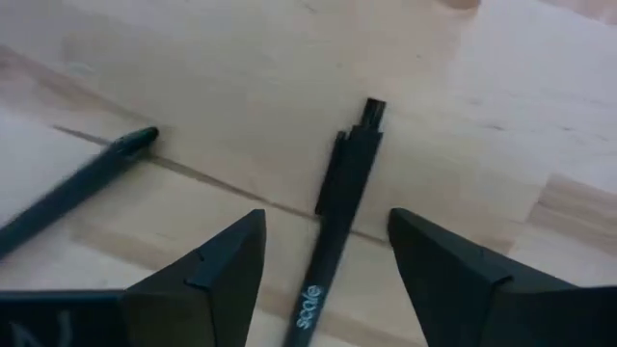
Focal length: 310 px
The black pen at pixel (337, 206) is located 8 millimetres from the end effector's fingertips.
